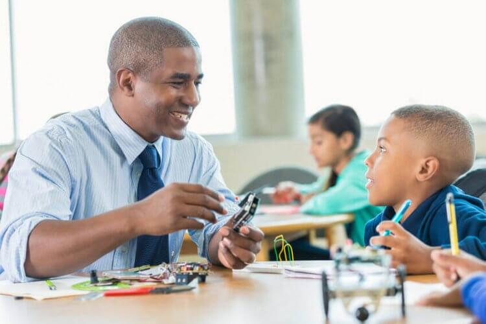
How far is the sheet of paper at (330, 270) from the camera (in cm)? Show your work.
Edges: (282, 273), (394, 269)
Actual size ≈ 17.5 cm
Size in pixels = √((394 - 282)² + (273 - 269)²) = 112 px
Focal length ≈ 1170 px
Depth = focal length × actual size / size in pixels = 1170 × 17.5 / 112 = 182.8 cm
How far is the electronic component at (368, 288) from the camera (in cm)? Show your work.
Edges: (320, 279), (404, 279)
Actual size ≈ 10.8 cm
Size in pixels = 404 - 320 = 84 px
Depth = focal length × actual size / size in pixels = 1170 × 10.8 / 84 = 150.4 cm
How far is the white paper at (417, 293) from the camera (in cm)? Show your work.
Edges: (381, 303), (446, 288)
Actual size ≈ 9.6 cm
Size in pixels = √((446 - 381)² + (303 - 288)²) = 67 px
Depth = focal length × actual size / size in pixels = 1170 × 9.6 / 67 = 167.6 cm
